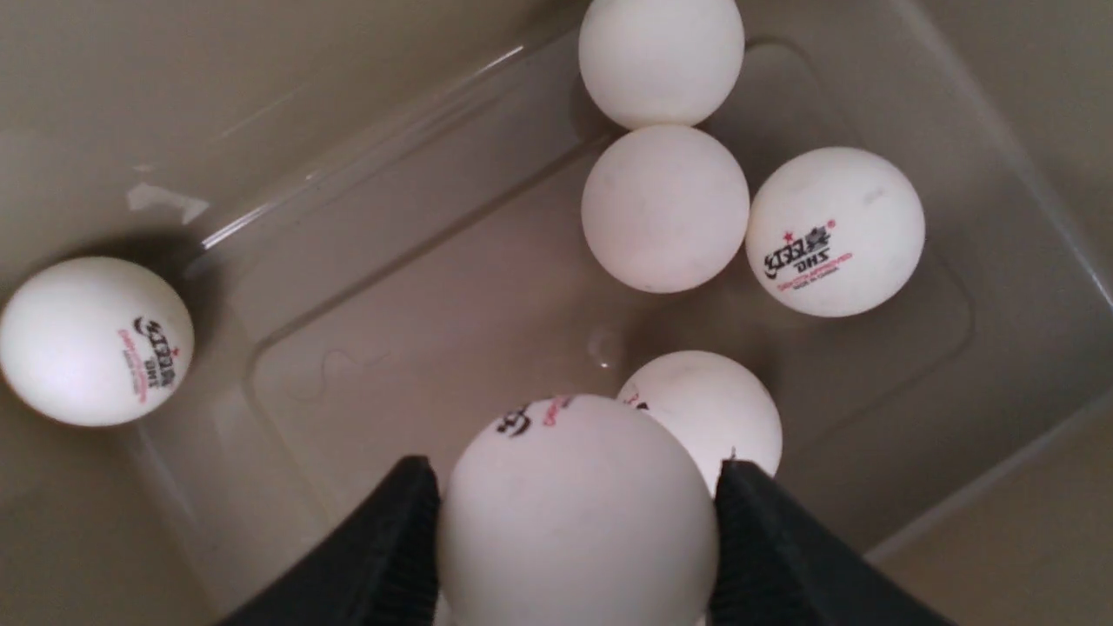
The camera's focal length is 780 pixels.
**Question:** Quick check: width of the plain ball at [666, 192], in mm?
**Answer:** 38 millimeters

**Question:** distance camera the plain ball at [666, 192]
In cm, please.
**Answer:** 17.3 centimeters

